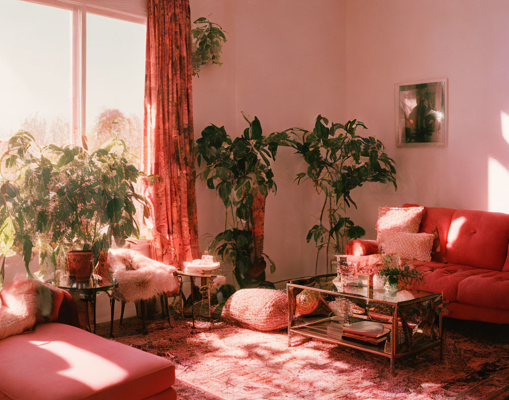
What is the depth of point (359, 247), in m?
4.92
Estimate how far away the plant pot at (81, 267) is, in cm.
362.3
